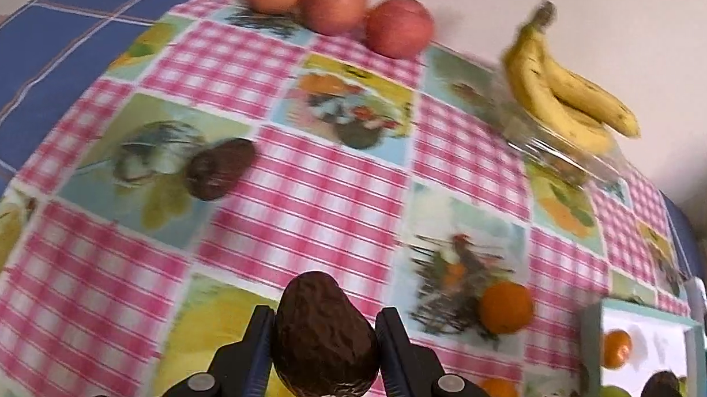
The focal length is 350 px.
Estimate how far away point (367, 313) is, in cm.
22.0
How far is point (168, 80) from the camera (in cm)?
27.8
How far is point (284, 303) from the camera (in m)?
0.111
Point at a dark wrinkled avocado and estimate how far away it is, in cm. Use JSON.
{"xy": [323, 343], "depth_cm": 10.1}
